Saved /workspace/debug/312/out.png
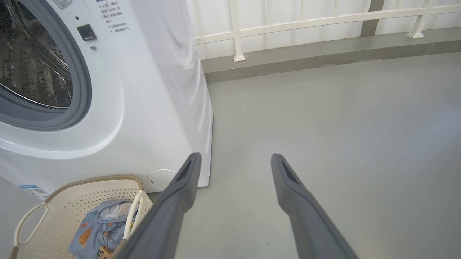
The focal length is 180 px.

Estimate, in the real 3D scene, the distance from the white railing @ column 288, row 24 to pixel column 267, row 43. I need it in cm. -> approx. 17.3 centimeters
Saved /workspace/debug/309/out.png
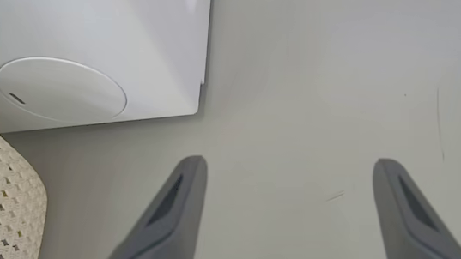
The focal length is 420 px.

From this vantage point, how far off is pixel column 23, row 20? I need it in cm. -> approx. 30.4 centimeters
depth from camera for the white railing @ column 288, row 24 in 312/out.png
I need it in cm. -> approx. 95.6 centimeters
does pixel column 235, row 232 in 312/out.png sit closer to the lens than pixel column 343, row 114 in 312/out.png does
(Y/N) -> Y
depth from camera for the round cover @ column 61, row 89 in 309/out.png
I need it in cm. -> approx. 38.4 centimeters
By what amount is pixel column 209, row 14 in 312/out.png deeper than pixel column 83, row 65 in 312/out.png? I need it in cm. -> approx. 61.5 centimeters
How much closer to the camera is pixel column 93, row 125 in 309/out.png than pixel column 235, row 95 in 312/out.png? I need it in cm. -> 44.8 centimeters
